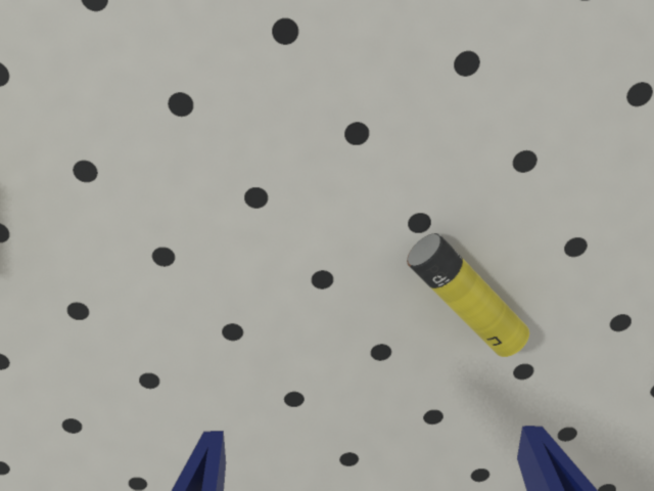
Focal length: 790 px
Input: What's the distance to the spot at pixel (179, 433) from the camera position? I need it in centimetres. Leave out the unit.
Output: 29.9
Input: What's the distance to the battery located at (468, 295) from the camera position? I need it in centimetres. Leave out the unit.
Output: 25.6
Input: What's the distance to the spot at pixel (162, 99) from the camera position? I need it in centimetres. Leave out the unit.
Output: 23.2
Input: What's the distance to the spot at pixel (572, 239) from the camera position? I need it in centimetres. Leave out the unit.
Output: 26.4
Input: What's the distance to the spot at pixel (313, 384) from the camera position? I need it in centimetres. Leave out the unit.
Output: 29.0
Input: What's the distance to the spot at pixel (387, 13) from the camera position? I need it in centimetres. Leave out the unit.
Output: 22.3
